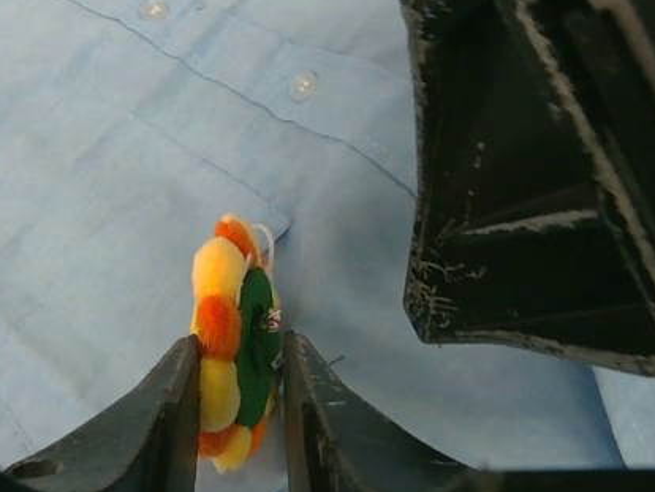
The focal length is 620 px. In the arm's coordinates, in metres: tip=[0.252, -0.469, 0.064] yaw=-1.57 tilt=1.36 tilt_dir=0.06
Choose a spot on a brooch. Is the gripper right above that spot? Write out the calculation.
Brooch: at (222, 317)
Spot straight below the gripper: (242, 352)
Gap right in the picture ≈ -0.002 m
Gap up in the picture ≈ 0.004 m
Picture right, in the arm's axes = (cos(yaw), sin(yaw)) = (cos(-1.57), sin(-1.57)) = (0.001, -1.000)
Picture up, in the arm's axes = (-sin(yaw), cos(yaw)) = (1.000, 0.001)
Move = gap right × picture right + gap up × picture up = -0.002 × (0.001, -1.000) + 0.004 × (1.000, 0.001) = (0.004, 0.002) m
Target = tip + move = (0.252, -0.469) + (0.004, 0.002) = (0.256, -0.467) m
Distance to move = √(0.004² + 0.002²) = 0.004 m
Lined up (within 0.02 m)? 0.004 < 0.02, so yes
